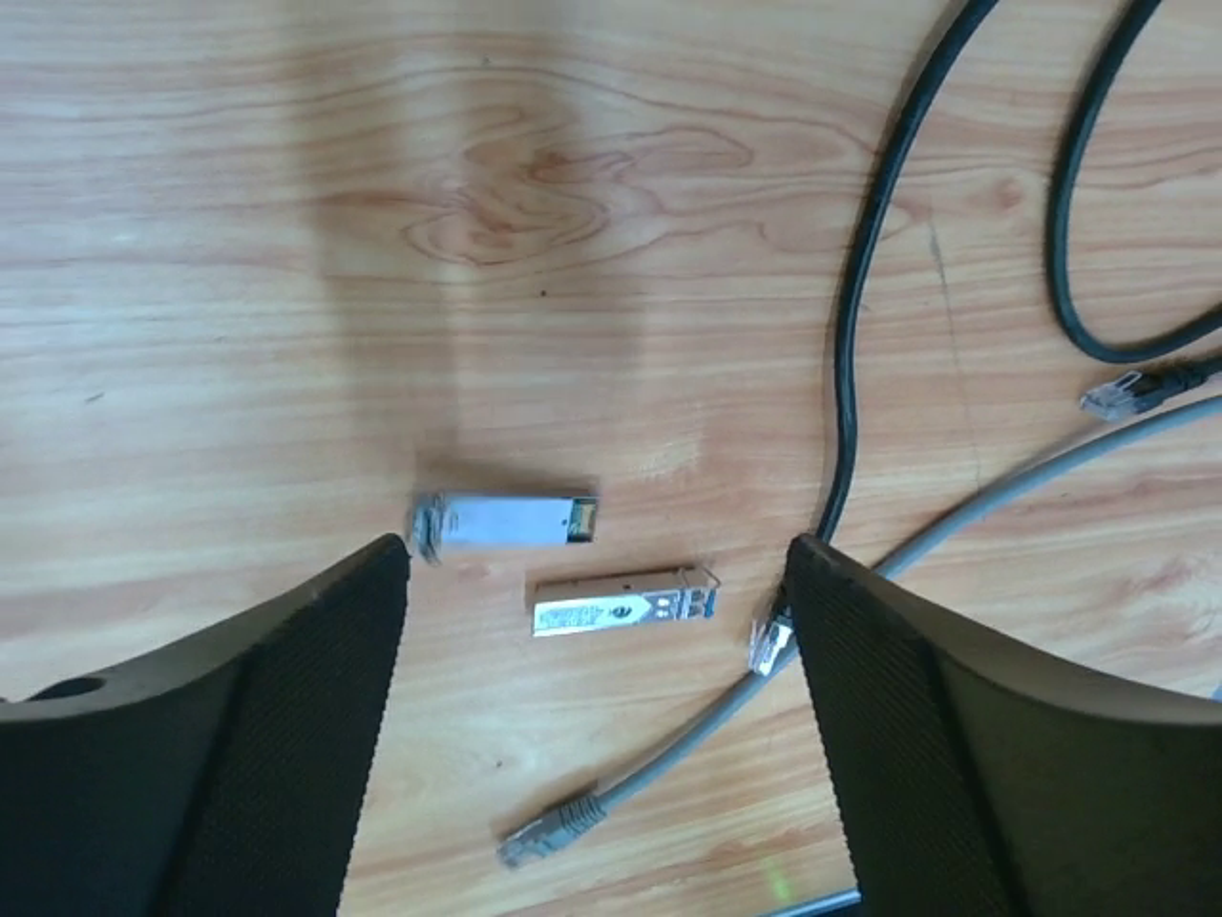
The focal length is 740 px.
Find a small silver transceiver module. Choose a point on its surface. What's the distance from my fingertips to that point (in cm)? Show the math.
Where the fingertips would meet: pixel (597, 556), depth: about 14.9 cm
Small silver transceiver module: pixel (575, 606), depth: about 22.2 cm
Forward = object depth - fingertip depth = 22.2 - 14.9 = 7.3 cm
Right of the fingertips: about -0.7 cm
Down from the fingertips: about 2.5 cm
Distance = sqrt(forward^2 + right^2 + down^2) = sqrt(7.3^2 + (-0.7)^2 + 2.5^2) = 7.7 cm
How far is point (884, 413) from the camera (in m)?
0.23
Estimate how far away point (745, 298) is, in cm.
19.4
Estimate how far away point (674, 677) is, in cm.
26.7
